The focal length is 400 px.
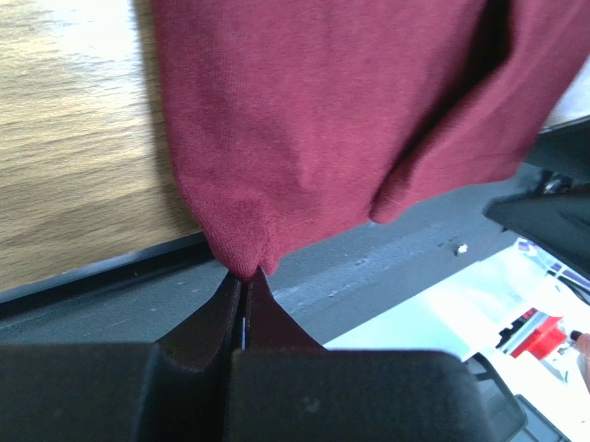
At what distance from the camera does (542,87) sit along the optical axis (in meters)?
0.21

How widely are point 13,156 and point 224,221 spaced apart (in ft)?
0.20

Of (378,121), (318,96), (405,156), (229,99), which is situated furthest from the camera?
(405,156)

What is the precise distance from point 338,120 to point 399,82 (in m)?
0.03

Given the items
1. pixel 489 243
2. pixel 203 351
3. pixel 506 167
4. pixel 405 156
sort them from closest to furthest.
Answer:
pixel 203 351
pixel 405 156
pixel 506 167
pixel 489 243

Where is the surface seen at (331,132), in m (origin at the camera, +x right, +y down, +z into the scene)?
(0.012, -0.031, 0.141)

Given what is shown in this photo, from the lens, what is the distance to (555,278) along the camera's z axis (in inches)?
28.17

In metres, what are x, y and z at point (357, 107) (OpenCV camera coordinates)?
(0.022, -0.040, 0.142)

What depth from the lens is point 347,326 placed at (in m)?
0.28

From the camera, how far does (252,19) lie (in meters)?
0.10

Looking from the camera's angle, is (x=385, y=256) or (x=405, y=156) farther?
(x=385, y=256)

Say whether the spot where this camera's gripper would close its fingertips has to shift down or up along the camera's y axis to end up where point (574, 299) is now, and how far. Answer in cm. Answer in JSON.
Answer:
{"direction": "down", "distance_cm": 11.7}

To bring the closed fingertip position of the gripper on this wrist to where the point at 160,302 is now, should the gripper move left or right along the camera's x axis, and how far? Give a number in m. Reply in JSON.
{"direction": "left", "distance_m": 0.035}

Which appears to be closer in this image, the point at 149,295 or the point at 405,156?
the point at 149,295

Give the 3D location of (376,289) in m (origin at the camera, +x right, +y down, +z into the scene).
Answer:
(0.054, 0.046, 0.271)

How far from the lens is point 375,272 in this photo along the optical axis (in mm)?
255

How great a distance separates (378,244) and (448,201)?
0.192 ft

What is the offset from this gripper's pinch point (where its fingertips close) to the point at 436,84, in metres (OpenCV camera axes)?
(0.072, -0.074, 0.011)

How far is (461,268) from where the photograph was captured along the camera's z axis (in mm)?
355

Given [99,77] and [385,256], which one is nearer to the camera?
[99,77]

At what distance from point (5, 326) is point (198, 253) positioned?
0.07 meters

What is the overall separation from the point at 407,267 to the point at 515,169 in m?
0.09

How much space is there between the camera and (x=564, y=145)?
260mm

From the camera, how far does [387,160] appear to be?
169 mm

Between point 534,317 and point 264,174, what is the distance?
133.0cm

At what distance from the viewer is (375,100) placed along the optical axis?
0.476ft

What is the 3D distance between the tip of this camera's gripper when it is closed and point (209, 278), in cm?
2.2
